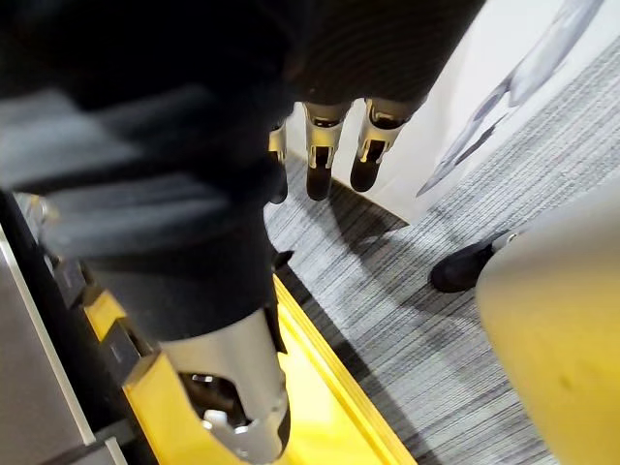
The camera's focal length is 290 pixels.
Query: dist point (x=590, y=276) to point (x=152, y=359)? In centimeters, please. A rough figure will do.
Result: 62
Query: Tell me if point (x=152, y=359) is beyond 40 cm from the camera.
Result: yes
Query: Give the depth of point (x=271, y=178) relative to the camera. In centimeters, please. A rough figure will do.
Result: 7
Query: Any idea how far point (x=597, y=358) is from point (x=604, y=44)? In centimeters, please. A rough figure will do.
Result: 57
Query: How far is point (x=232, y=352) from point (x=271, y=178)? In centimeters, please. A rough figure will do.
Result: 4
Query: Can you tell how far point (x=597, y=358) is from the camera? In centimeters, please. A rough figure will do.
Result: 11
